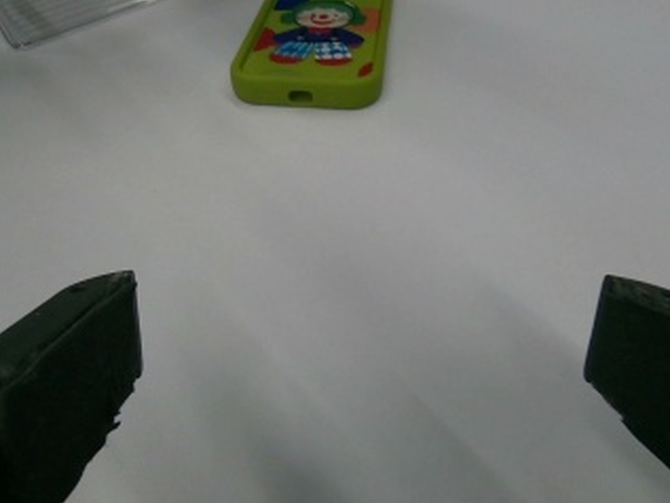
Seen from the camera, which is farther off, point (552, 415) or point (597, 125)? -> point (597, 125)
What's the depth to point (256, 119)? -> 22.0 centimetres
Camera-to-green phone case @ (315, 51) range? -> 23.6 centimetres
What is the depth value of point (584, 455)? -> 12.4 centimetres
